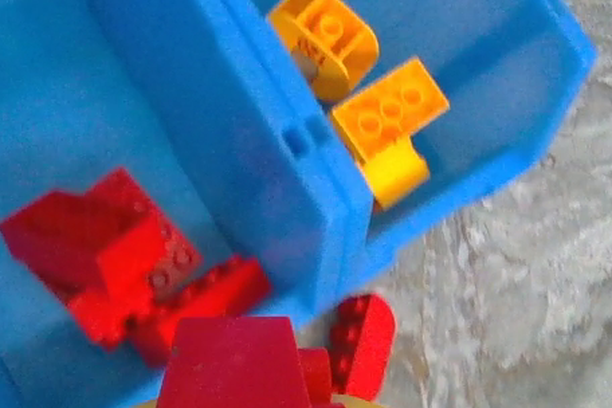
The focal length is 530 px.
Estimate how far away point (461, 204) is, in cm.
27.5
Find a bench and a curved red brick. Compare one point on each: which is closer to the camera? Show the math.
Bench: at (558, 310), depth ≈ 34.3 cm
Curved red brick: at (360, 341), depth ≈ 26.8 cm
Comparison: 26.8 < 34.3
Closer to the camera: curved red brick
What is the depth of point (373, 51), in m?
0.296
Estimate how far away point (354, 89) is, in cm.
33.4
